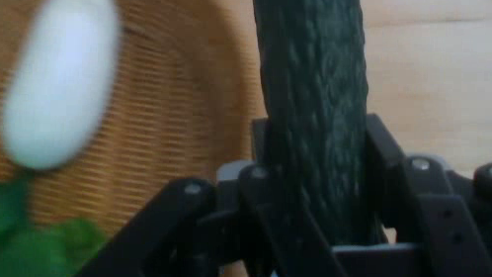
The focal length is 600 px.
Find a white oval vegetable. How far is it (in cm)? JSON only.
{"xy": [60, 73], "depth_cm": 36.6}
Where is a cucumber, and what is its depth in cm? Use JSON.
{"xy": [303, 12], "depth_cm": 14.9}
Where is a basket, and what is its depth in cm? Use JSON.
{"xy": [170, 92], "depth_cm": 40.6}
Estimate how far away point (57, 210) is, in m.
0.40
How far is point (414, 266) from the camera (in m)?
0.11
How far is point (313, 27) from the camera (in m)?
0.15
